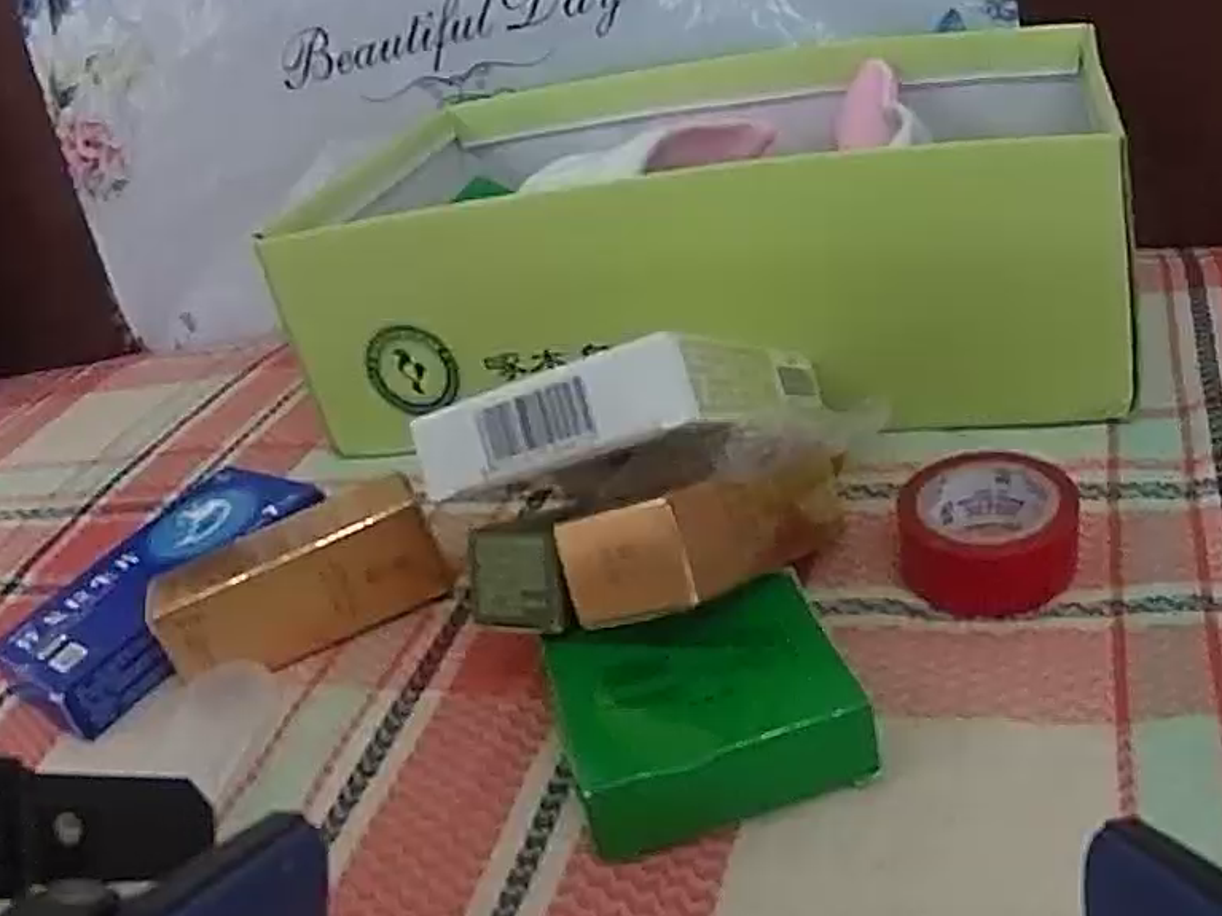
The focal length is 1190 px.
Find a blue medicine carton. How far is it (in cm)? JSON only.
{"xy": [91, 657], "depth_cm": 30.5}
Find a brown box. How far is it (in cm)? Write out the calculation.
Pixel: (348, 563)
Endpoints: (267, 528), (324, 648)
Apparent size = sqrt((324 - 267)^2 + (648 - 528)^2) = 133 px
True size: about 3.7 cm
Distance = focal length * true size / apparent size = 1190 * 3.7 / 133 = 33.1 cm
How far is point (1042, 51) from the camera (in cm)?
41.6
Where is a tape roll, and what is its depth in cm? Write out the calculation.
Pixel: (985, 520)
Endpoints: (899, 535), (1079, 535)
Apparent size = 1079 - 899 = 180 px
True size: about 4.4 cm
Distance = focal length * true size / apparent size = 1190 * 4.4 / 180 = 29.1 cm
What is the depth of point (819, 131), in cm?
45.8
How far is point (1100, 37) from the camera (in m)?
0.419
